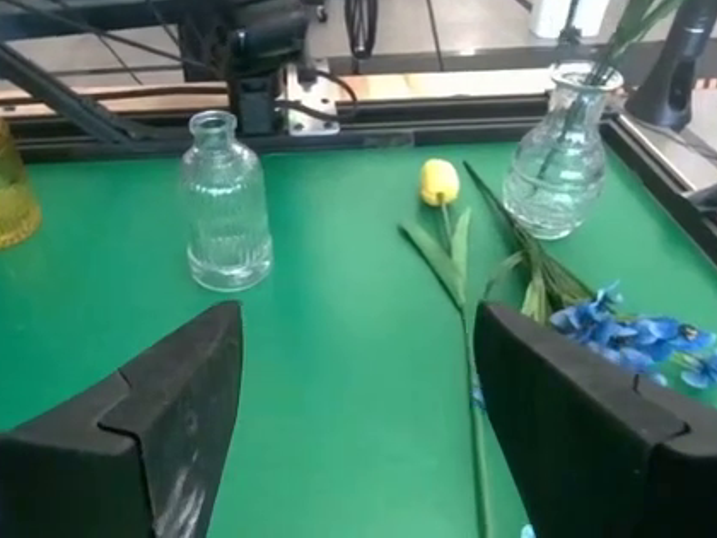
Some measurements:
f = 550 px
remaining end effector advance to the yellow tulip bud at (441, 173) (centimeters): 37.6
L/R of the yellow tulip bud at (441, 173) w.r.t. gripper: right
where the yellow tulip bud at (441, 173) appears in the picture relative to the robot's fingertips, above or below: above
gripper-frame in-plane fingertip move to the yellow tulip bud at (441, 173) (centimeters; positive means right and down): 10.4, 6.4
